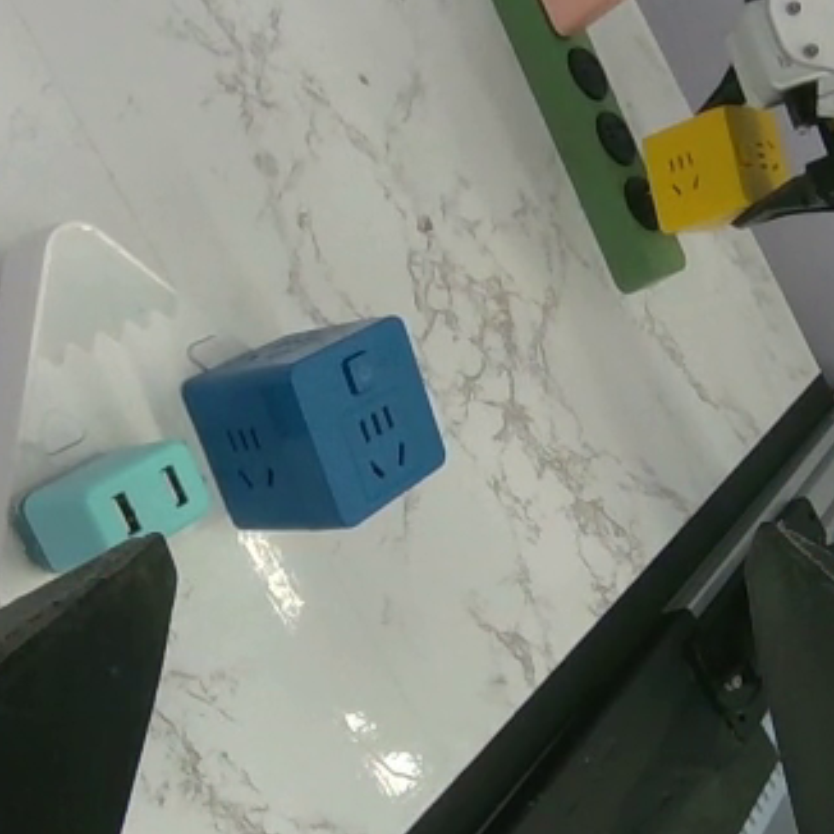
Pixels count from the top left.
[request] Printed on a clear overhead transparency and flipped over, which side of the green power strip would the teal plug show up on, right or left?
[reply] right
[request] If one sentence says the green power strip is not left of centre and another says the green power strip is not right of centre, which sentence is wrong, the first or the second?
[reply] the second
[request] After a quarter turn to the right, which edge would the teal plug be closer to, the bottom or top?
[reply] top
[request] Splitting the picture with one vertical line so the blue cube at (318, 431) and the yellow cube at (717, 162) land on different sides, which side gets the yellow cube at (717, 162): left or right?
[reply] right
[request] Using column numbers that increase to the right, is the column of the blue cube at (318, 431) the bigger number compared with the yellow cube at (717, 162)?
[reply] no
[request] If someone viewed this photo upside down, would the green power strip look higher than the blue cube at (318, 431) to them?
[reply] no
